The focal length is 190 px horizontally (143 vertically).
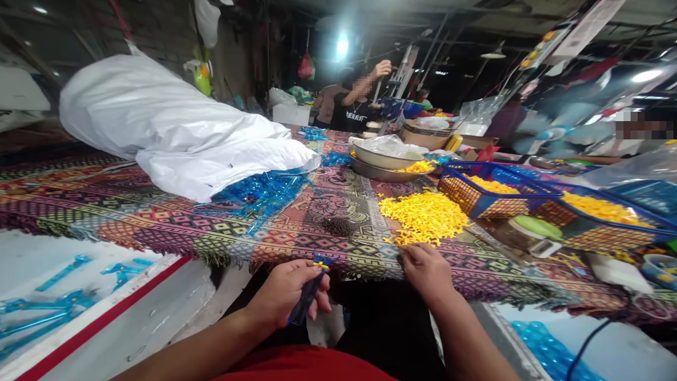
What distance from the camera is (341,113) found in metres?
1.499

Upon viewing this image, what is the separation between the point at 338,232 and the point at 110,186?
0.611m

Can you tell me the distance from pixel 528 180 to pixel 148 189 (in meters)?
1.090

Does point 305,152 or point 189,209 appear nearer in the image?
point 189,209

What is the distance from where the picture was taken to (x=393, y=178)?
711mm

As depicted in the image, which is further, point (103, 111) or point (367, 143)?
point (367, 143)

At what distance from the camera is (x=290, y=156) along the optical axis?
56.0 centimetres

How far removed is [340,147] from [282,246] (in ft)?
2.939

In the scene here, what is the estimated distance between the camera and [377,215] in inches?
20.77

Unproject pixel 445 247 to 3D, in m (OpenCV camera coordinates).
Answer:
(0.244, 0.177, 0.462)

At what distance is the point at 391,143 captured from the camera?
682 mm

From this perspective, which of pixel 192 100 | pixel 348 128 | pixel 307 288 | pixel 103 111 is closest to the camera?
pixel 307 288

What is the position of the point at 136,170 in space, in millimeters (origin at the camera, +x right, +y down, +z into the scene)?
(-625, -85, 498)

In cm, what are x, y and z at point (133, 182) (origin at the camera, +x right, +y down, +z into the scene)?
(-56.6, -3.1, 44.2)

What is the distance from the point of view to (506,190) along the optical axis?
63.8cm

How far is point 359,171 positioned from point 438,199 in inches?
11.92

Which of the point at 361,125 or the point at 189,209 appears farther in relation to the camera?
the point at 361,125

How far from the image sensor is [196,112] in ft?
1.512

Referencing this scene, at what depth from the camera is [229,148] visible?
0.447m

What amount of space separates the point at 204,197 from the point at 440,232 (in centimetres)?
58.4

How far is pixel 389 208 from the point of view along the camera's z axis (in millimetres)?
559

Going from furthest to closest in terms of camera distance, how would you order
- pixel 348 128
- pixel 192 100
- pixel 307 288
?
1. pixel 348 128
2. pixel 192 100
3. pixel 307 288

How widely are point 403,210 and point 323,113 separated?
2.158 meters
